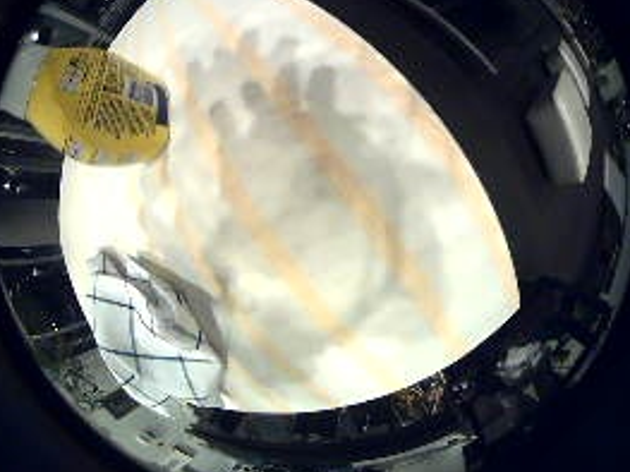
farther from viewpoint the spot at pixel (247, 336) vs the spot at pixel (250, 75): The spot at pixel (247, 336).
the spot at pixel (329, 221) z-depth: 11.4 cm.
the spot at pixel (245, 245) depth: 12.8 cm.
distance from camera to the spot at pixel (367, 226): 11.0 cm.
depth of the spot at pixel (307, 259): 12.2 cm.
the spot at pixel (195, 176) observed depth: 12.5 cm.
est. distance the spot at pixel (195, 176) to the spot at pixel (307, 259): 11.2 cm.
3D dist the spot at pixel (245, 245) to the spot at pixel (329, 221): 6.3 cm.
